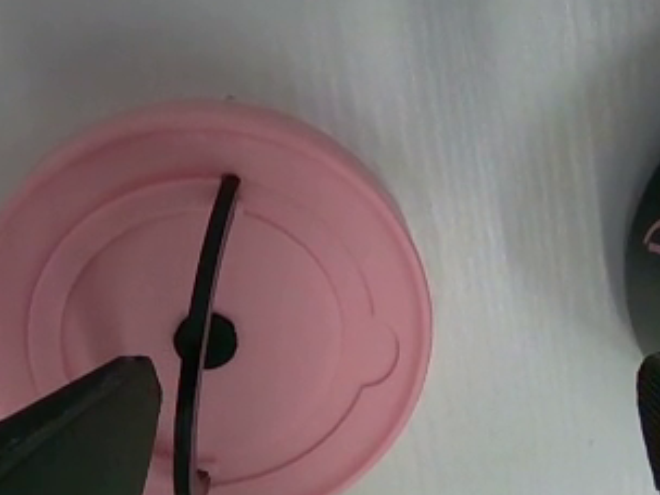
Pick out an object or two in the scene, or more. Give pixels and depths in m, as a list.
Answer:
- pink lid (202,318): 0.188 m

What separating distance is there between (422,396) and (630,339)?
0.067 meters

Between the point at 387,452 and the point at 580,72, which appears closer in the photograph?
the point at 580,72

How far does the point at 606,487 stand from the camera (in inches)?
10.84

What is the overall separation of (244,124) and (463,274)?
0.079 metres

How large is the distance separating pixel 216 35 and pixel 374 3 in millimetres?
41

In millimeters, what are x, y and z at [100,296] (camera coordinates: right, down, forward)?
(-58, 13, 221)

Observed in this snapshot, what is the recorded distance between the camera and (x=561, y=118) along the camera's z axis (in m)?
0.232

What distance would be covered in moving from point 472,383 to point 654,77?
0.104 meters

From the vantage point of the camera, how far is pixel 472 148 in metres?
0.233

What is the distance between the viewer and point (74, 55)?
216mm

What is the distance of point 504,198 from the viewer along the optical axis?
23.9 cm

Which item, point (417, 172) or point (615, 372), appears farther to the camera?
point (615, 372)

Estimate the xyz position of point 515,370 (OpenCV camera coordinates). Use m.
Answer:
(0.057, 0.038, 0.257)

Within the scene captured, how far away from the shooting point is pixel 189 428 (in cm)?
19.0

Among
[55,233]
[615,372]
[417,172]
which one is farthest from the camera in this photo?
[615,372]

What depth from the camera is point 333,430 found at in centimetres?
24.1

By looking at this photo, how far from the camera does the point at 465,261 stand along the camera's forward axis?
0.244 m
